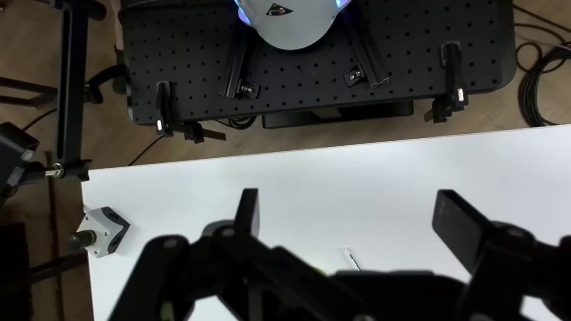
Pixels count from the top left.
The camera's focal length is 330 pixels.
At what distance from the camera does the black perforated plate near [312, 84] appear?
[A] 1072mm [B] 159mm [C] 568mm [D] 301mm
C
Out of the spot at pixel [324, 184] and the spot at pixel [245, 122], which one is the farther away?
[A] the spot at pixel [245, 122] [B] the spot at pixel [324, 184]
A
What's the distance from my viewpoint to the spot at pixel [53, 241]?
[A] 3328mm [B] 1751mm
B
